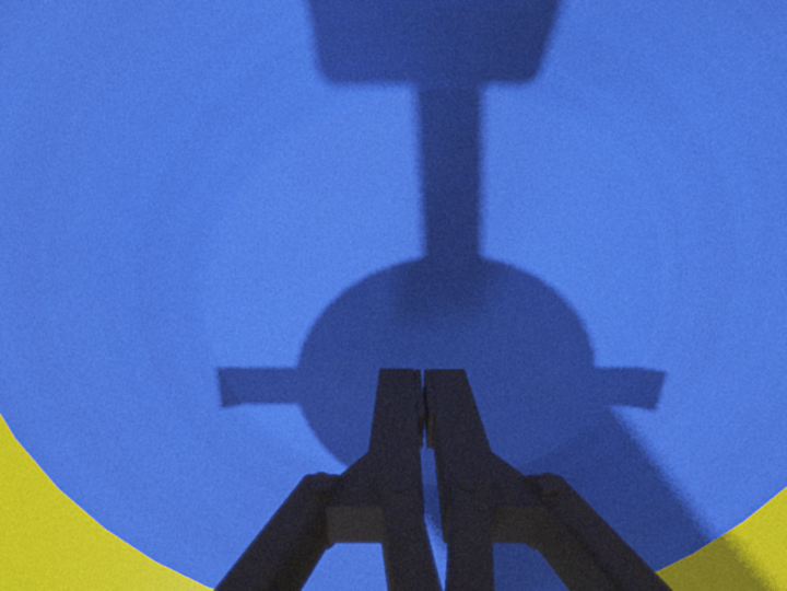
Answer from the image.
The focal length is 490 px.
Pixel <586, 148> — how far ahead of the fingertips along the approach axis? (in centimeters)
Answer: 1.2 cm.
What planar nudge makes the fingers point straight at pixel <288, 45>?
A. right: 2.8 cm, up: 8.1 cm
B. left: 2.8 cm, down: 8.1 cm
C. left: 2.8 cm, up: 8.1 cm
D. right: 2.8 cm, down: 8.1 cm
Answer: C
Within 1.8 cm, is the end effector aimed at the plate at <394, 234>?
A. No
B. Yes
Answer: A
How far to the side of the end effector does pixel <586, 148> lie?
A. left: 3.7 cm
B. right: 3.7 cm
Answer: B
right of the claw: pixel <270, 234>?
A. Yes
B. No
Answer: B
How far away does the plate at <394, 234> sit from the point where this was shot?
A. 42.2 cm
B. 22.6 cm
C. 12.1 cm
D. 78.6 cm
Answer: C
